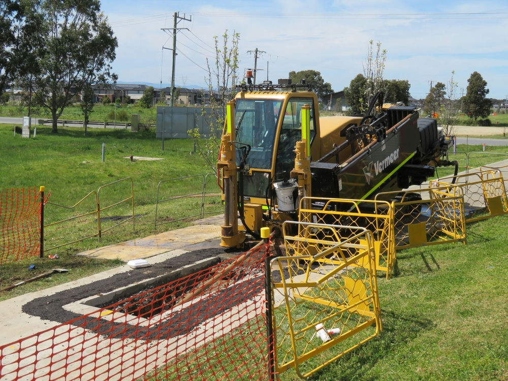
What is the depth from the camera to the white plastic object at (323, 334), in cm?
594.5
